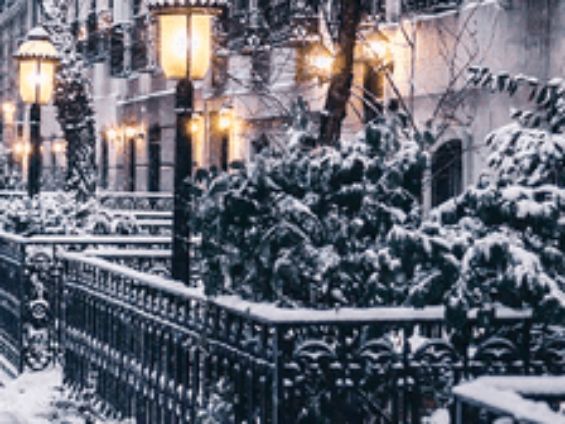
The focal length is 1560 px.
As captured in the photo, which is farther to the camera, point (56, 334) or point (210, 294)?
point (56, 334)

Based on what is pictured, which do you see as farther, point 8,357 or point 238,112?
point 238,112

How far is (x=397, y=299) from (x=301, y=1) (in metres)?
15.4

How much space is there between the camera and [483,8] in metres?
18.1

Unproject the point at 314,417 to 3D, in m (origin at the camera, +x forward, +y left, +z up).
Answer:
(6.53, -0.13, -0.85)

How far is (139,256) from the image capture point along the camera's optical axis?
12520 millimetres

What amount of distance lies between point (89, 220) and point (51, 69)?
359 cm

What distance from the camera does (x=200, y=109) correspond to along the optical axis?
28.5 meters

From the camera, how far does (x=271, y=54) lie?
76.3 feet

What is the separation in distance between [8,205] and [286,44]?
5340 millimetres

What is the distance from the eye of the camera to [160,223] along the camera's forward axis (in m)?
18.8

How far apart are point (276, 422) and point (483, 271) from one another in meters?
1.04

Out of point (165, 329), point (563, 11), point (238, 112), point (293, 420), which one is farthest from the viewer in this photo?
point (238, 112)

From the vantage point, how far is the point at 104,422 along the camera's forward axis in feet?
31.3

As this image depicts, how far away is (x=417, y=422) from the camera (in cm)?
659

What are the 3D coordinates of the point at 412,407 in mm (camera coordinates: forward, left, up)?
(6582, -530, -808)

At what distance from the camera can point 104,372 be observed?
9585mm

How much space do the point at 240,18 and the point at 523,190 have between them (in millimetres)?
17922

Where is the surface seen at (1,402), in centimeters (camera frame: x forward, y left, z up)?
(1240, 225, -153)

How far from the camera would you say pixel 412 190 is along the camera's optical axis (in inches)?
284

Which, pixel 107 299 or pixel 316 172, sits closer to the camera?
pixel 316 172

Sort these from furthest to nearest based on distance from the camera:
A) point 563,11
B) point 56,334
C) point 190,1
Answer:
1. point 563,11
2. point 56,334
3. point 190,1

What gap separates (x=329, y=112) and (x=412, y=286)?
17.6 feet
